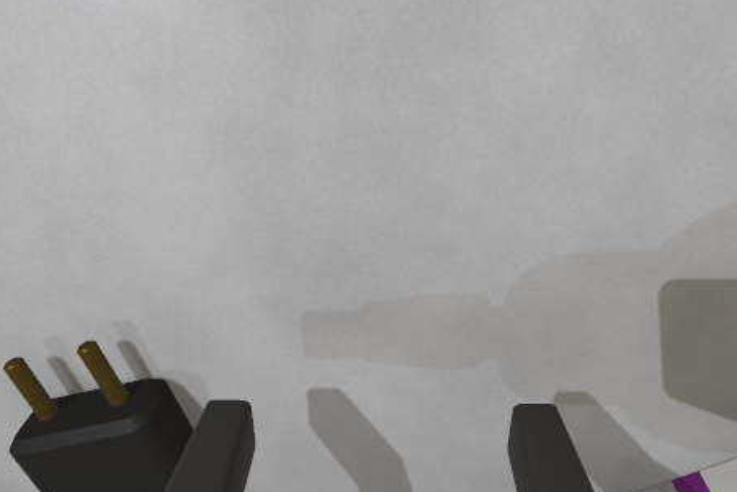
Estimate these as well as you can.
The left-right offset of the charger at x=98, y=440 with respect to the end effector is 6.5 cm to the left.
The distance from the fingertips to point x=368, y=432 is 4.2 cm.
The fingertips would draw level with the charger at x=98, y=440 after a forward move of 1.1 cm.
